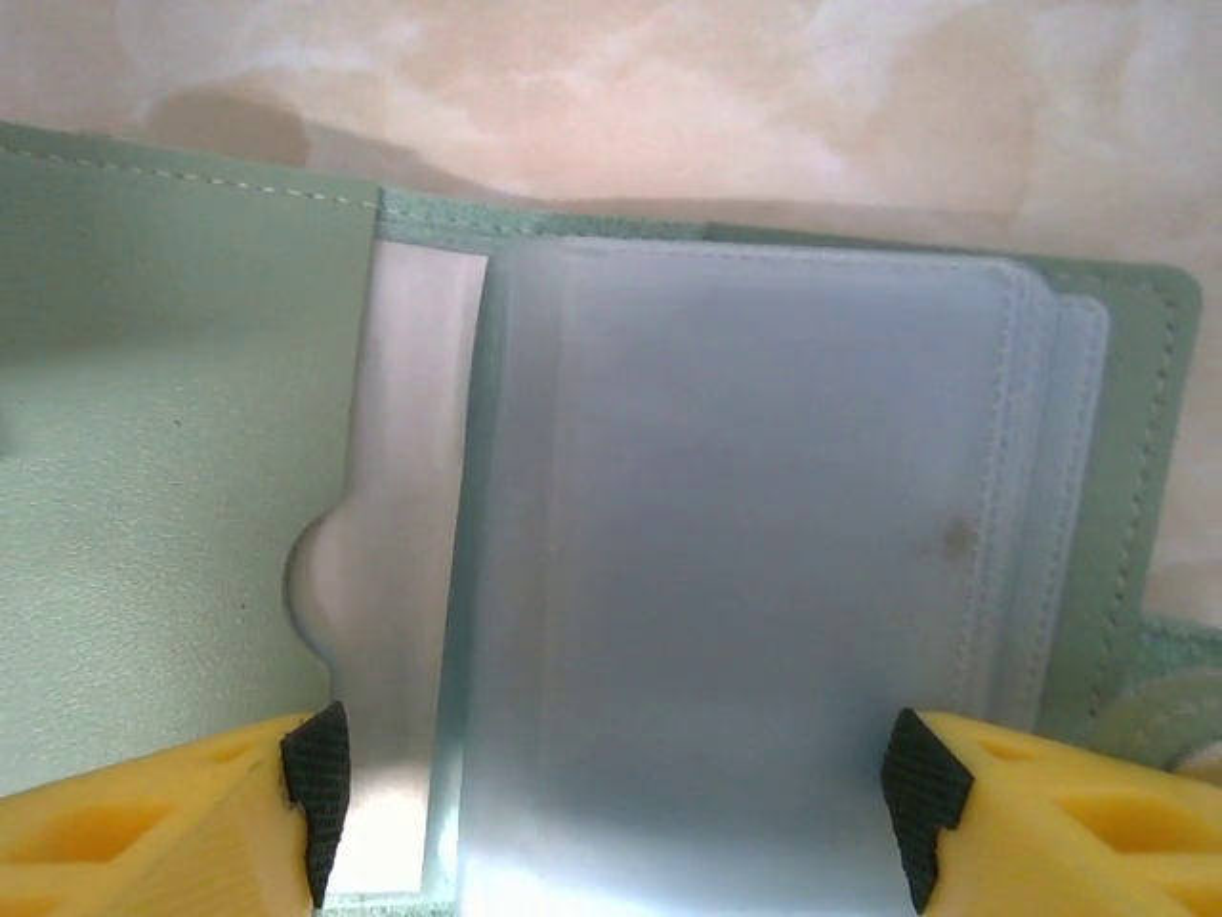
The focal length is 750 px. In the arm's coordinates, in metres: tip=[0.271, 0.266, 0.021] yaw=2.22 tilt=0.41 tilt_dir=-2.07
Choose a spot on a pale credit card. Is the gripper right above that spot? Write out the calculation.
Pale credit card: pixel (422, 480)
Where the gripper would land: (619, 742)
Offset right in the picture ≈ -0.030 m
Offset up in the picture ≈ 0.033 m
Picture right, in the arm's axes = (cos(yaw), sin(yaw)) = (cos(2.22), sin(2.22)) = (-0.605, 0.797)
Picture up, in the arm's axes = (-sin(yaw), cos(yaw)) = (-0.797, -0.605)
Move = offset right * picture right + offset up * picture up = -0.030 * (-0.605, 0.797) + 0.033 * (-0.797, -0.605) = (-0.008, -0.044) m
Target = tip + move = (0.271, 0.266) + (-0.008, -0.044) = (0.263, 0.222) m
Length of the move = sqrt((-0.008)^2 + (-0.044)^2) = 0.045 m
Lined up (within 0.02 m)? 0.045 >= 0.02, so no
